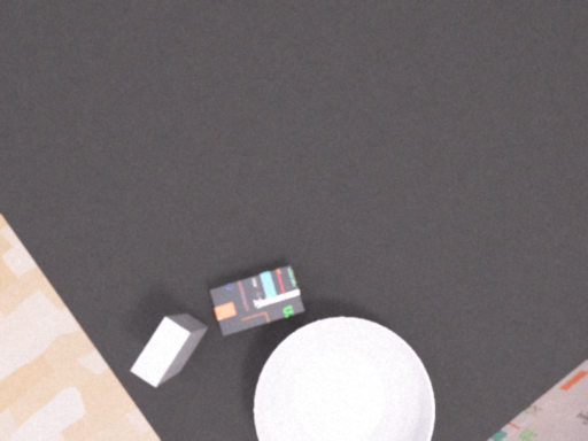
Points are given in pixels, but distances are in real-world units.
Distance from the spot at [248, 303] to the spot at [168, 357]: 11 cm
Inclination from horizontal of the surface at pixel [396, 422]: 45 deg
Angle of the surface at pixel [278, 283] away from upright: 90 deg
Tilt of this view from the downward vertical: 7 deg
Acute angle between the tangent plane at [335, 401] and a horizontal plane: 0 deg
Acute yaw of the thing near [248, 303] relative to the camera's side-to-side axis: 17 deg
